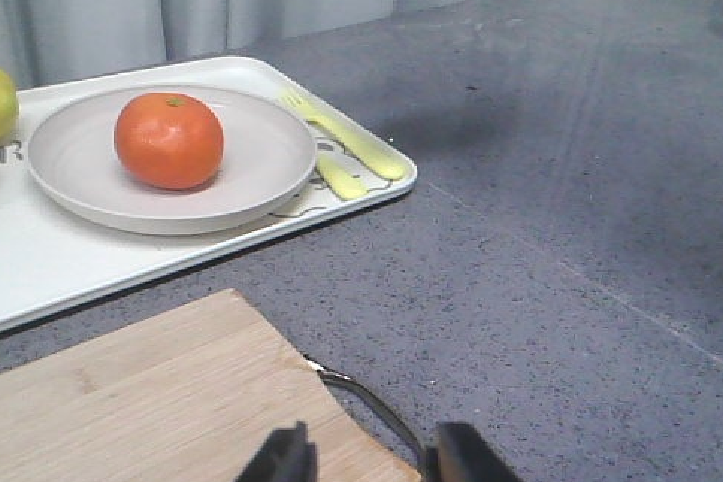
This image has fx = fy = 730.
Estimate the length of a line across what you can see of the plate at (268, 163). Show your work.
True size ≈ 19.0 cm
Edges: (29, 160), (314, 160)
Apparent size = 314 - 29 = 285 px
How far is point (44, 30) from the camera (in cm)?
65.4
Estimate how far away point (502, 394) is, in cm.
39.5
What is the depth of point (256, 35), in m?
0.78
